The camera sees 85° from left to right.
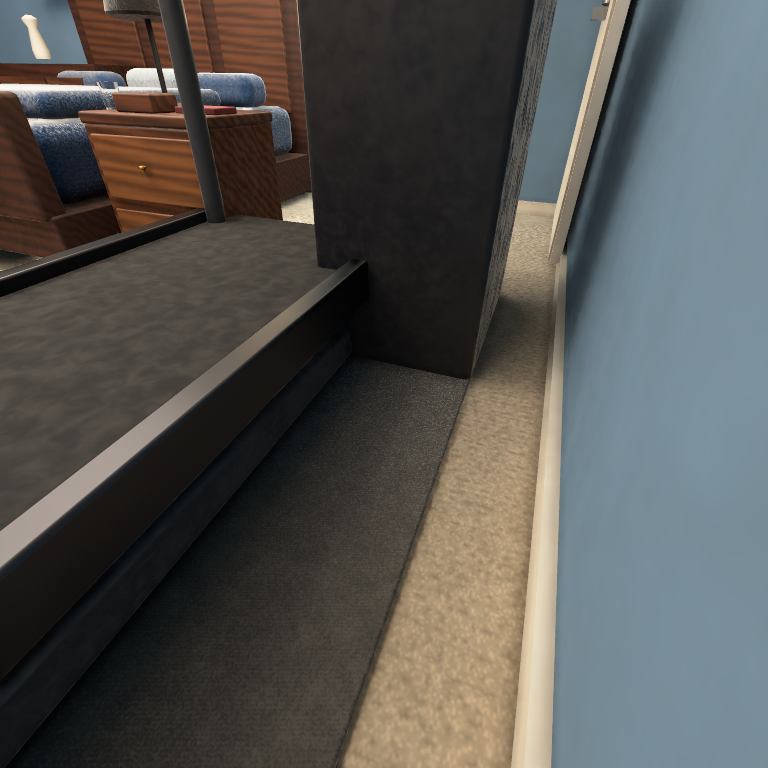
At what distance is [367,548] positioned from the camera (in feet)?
2.622

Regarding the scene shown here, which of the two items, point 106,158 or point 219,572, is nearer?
point 219,572

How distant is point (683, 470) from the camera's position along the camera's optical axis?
333 mm

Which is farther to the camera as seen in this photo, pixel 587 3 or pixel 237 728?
pixel 587 3

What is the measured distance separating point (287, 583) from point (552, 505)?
515 mm

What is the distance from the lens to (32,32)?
302.1cm

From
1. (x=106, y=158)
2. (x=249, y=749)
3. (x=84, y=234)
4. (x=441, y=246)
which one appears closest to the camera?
(x=249, y=749)

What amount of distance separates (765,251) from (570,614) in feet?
1.582

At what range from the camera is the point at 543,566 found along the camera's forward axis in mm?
695

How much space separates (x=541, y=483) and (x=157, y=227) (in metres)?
1.424

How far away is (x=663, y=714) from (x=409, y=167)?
1030mm

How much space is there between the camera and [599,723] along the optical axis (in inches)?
15.05

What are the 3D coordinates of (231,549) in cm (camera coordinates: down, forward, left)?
(31.7, 79.3, 29.2)

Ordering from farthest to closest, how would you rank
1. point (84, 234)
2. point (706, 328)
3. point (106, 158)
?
point (84, 234)
point (106, 158)
point (706, 328)

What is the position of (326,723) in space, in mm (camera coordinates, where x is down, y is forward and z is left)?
(476, 580, 81)

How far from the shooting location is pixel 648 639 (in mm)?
327

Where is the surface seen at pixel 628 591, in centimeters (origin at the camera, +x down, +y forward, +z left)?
(19.3, 38.5, -22.8)

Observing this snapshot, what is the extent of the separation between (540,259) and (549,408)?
1.430 metres

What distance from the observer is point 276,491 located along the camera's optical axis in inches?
35.70

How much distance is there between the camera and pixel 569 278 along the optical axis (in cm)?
161.0

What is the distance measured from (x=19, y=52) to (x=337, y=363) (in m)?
4.845

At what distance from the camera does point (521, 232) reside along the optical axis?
8.532 feet

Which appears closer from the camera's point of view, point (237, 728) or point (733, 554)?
point (733, 554)
